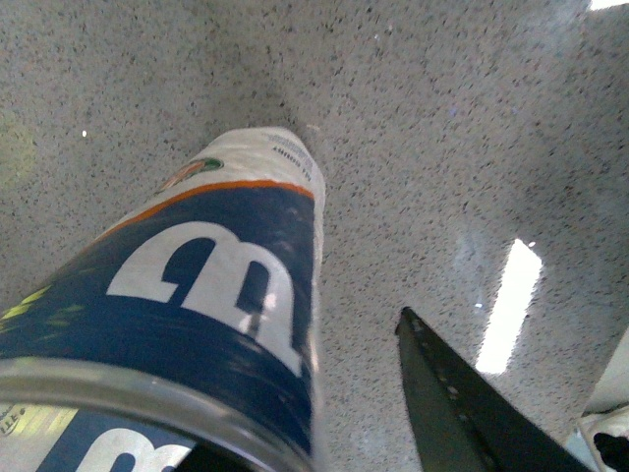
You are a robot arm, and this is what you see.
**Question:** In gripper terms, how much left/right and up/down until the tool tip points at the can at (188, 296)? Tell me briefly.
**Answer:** 3.2 cm to the left and 2.6 cm up.

